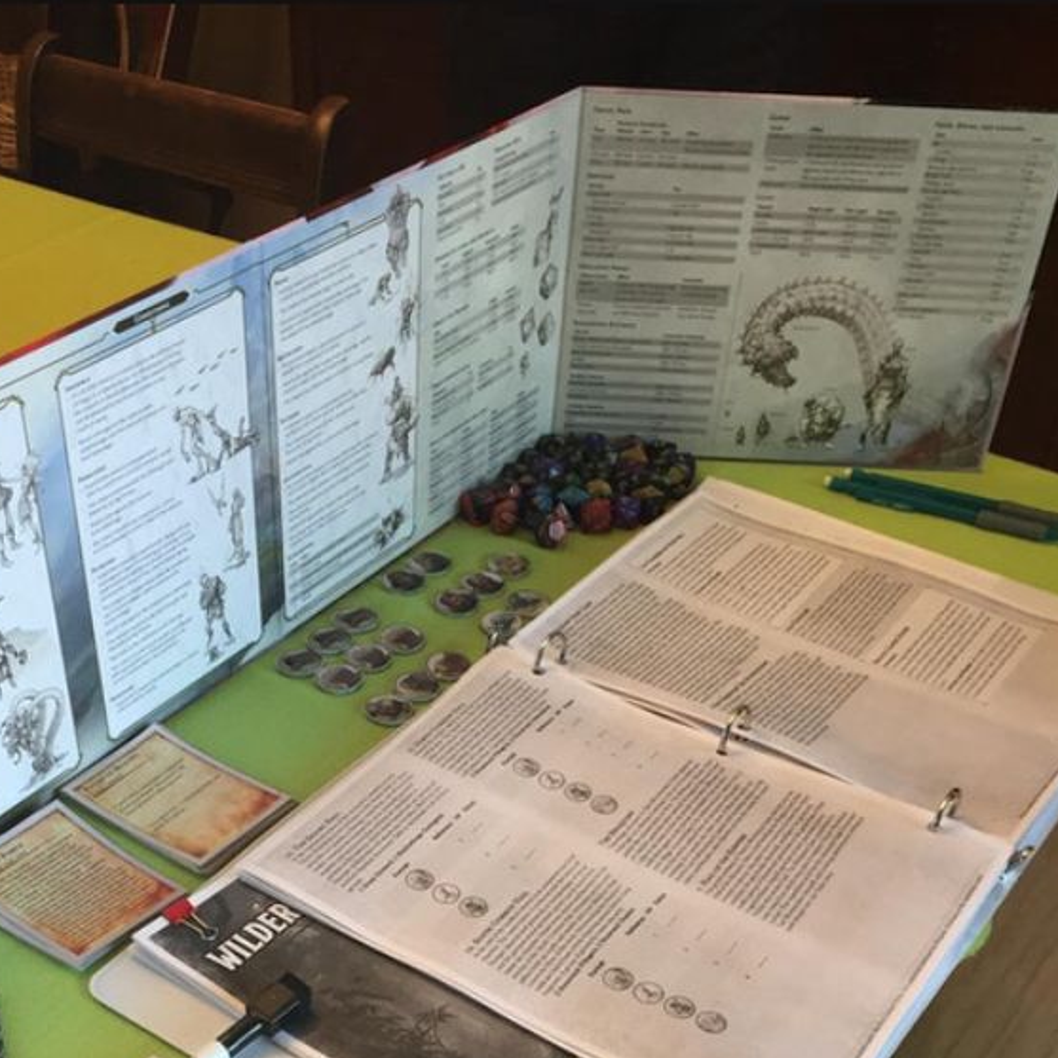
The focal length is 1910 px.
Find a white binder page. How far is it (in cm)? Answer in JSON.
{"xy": [641, 895], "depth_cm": 80.2}
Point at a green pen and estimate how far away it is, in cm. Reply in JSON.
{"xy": [950, 513], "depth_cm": 109.0}
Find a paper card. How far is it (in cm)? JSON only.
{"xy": [59, 886], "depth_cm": 81.9}
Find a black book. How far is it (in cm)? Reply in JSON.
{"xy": [363, 1015], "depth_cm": 74.9}
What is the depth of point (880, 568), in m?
1.035
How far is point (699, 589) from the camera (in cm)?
100.9
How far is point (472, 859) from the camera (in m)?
0.816
